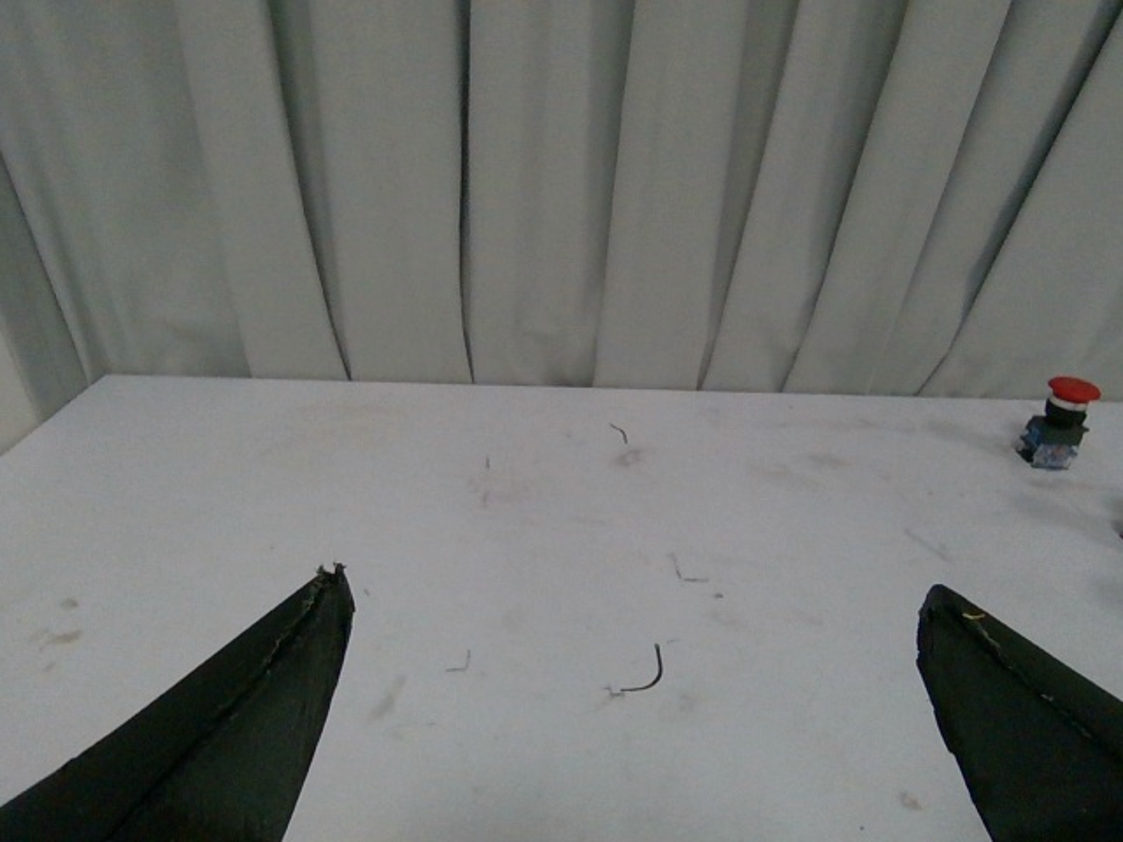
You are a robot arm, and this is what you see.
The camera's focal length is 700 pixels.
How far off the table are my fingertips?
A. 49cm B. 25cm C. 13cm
B

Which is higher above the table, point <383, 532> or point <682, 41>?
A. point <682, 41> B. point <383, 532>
A

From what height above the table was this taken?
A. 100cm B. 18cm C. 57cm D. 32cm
D

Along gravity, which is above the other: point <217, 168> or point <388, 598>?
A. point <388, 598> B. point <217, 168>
B

